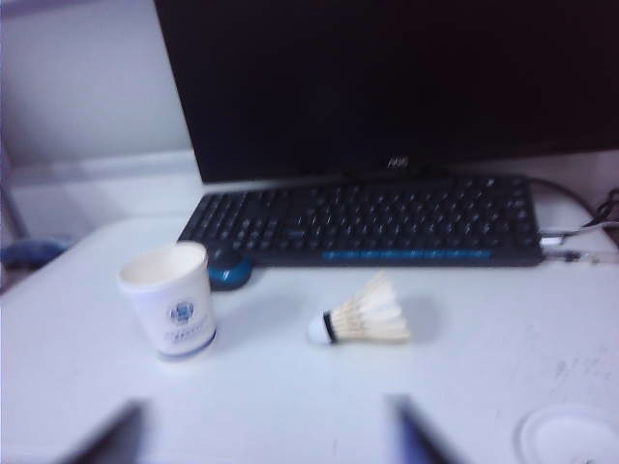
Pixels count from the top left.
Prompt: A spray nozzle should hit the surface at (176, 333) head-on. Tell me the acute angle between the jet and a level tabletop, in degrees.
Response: 7°

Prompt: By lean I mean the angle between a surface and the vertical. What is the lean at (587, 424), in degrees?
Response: 84°

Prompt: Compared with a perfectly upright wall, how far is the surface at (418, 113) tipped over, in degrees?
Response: 4°

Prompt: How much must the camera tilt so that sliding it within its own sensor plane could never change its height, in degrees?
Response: 65°

